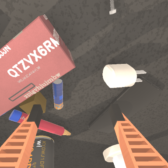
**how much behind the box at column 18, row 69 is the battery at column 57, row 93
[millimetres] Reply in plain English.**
From the viewpoint, the battery at column 57, row 93 is farther than the box at column 18, row 69 by approximately 62 millimeters.

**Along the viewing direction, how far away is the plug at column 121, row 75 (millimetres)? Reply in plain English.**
The range from the camera to the plug at column 121, row 75 is 123 millimeters.

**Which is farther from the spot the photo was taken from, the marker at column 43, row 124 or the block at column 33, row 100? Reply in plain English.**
Depth comparison of the marker at column 43, row 124 and the block at column 33, row 100: the farther is the marker.

